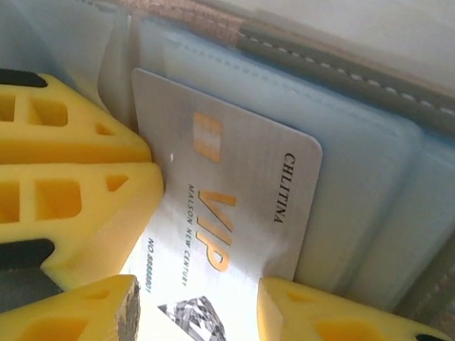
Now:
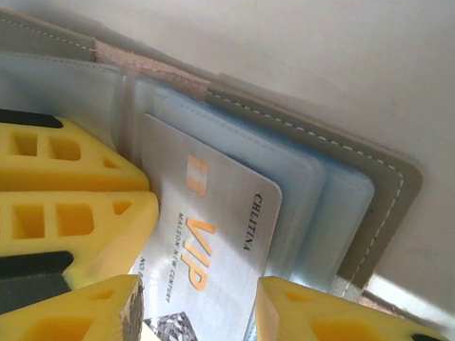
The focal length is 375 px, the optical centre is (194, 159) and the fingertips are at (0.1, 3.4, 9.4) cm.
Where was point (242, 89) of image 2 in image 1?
[288, 29]
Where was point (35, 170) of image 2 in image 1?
[11, 139]
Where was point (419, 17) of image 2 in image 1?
out of view
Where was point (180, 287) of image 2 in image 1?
[197, 269]
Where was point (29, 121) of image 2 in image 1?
[4, 79]
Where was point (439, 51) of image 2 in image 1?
out of view
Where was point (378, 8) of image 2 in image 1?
out of view
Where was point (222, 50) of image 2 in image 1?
out of view
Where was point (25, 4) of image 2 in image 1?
out of view
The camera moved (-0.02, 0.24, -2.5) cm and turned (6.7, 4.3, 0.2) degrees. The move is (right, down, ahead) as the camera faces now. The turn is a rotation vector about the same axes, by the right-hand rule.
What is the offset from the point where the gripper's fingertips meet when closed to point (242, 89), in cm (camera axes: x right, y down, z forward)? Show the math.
Same point in image 1: (288, 29)
Lens distortion: small
Without the rotation = (288, 29) rotated by (-6.7, -4.3, -0.2) degrees = (256, 78)
Parallax in x = 256 - 242 = 14 px
Pixels from centre = 256 - 194 = 62 px
Depth = (focal length * move right - pixels from centre * move ahead) / parallax = (375 * (-0.02) - 62 * (-2.5)) / 14 = (-7.5 - (-155)) / 14 = 147.5 / 14 = 10.5 cm
Right of the camera = (x - centre x) * depth / focal length = (242 - 194) * 10.5 / 375 = 1.3 cm
Down from the camera = (y - centre y) * depth / focal length = (89 - 159) * 10.5 / 375 = -2.0 cm
From the fingertips = (right, down, depth) - fingertips = (1.3, -2.0, 10.5) - (0.1, 3.4, 9.4) = (1.2, -5.4, 1.1) cm
Between the fingers? no
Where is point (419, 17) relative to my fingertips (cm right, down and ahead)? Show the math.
Same point in image 1: out of view, so can't triangulate
Estimated depth: about 7.6 cm
Right of the camera = (x - centre x) * depth / focal length = (419 - 194) * 7.6 / 375 = 4.6 cm
Down from the camera = (y - centre y) * depth / focal length = (17 - 159) * 7.6 / 375 = -2.9 cm
From the fingertips = (right, down, depth) - fingertips = (4.6, -2.9, 7.6) - (0.1, 3.4, 9.4) = (4.5, -6.3, -1.8) cm
Between the fingers? no
